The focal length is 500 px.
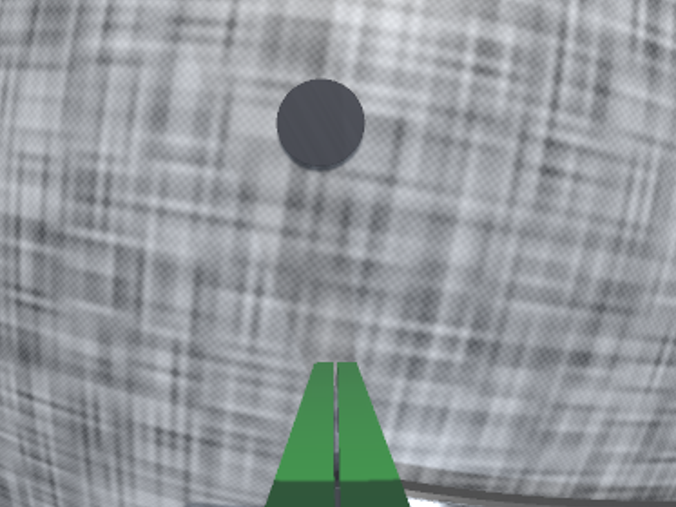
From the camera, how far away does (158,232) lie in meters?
0.14

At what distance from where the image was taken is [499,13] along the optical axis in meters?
0.12

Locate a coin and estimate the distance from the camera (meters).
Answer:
[319,122], 0.125 meters

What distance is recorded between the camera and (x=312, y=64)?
0.405 feet

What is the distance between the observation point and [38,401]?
0.491 ft
